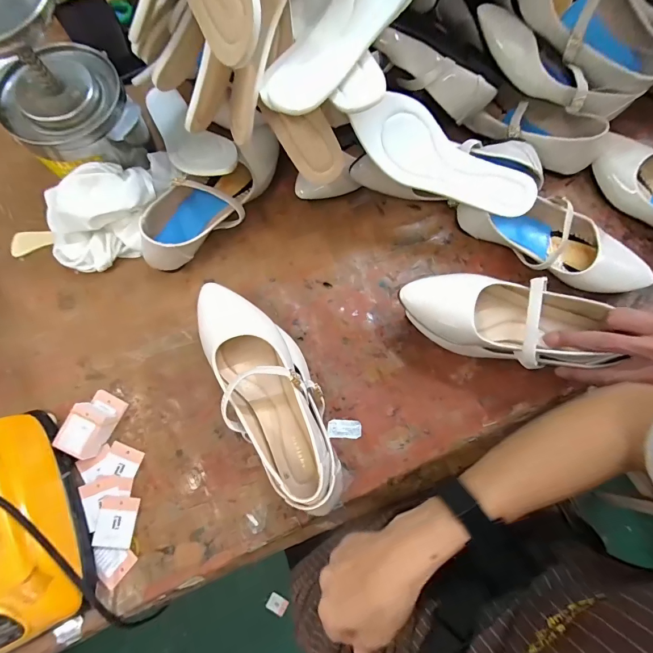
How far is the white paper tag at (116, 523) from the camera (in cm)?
39.0
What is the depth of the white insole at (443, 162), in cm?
40.7
